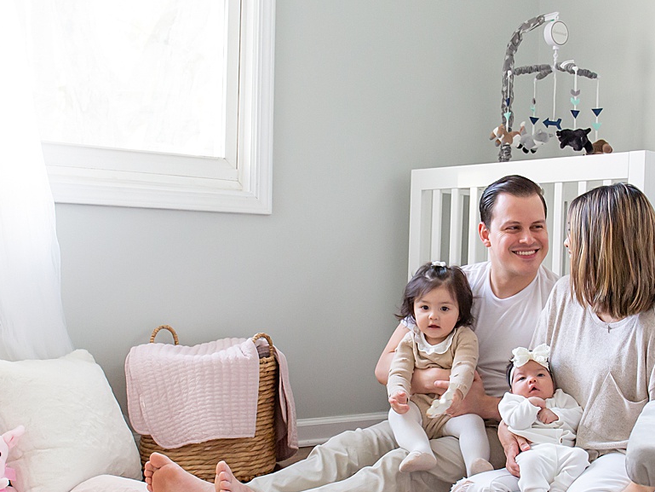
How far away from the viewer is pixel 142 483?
216 cm

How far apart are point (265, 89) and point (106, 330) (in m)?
0.85

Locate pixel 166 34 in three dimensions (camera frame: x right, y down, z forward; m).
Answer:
(-0.46, -0.61, 2.82)

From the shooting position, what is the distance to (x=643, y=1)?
3098 millimetres

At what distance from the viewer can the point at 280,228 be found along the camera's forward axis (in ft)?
9.53

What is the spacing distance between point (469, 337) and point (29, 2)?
1468 mm

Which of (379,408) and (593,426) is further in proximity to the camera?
(379,408)

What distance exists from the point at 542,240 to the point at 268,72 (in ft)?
3.43

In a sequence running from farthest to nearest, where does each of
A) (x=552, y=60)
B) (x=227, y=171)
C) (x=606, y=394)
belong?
(x=552, y=60) → (x=227, y=171) → (x=606, y=394)

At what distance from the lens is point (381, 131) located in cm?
311

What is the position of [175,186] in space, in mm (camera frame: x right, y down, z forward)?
(-426, -166, 2755)

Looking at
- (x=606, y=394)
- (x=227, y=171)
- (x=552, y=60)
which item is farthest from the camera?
(x=552, y=60)

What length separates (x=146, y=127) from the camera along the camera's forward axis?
9.15ft

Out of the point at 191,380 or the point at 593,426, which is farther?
the point at 191,380

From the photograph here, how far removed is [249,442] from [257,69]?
1127 mm

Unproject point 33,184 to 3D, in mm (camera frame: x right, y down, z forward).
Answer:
(-678, -138, 2289)

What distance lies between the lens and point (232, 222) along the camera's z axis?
281cm

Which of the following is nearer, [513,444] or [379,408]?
[513,444]

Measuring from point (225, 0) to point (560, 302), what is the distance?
1.43 m

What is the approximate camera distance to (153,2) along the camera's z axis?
2805 millimetres

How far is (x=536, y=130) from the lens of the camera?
3.03 m

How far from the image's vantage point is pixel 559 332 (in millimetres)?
2073

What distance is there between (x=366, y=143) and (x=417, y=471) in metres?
1.29
